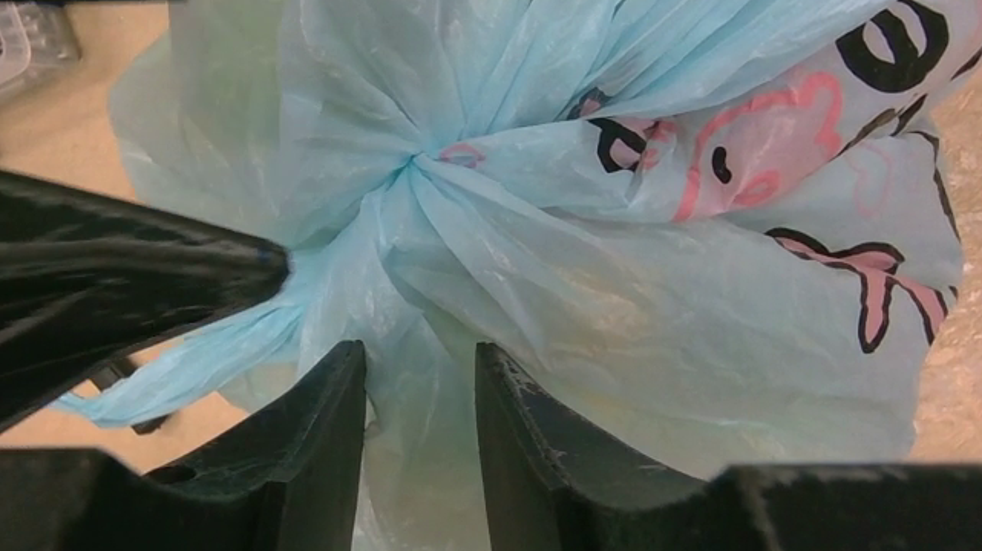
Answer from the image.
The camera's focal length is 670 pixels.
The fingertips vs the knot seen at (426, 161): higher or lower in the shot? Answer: In the shot, the fingertips appear lower than the knot seen at (426, 161).
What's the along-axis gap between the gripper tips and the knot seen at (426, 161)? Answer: About 0.028 m, forward only.
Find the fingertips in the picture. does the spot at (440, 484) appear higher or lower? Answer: In the picture, the spot at (440, 484) appears lower than the fingertips.
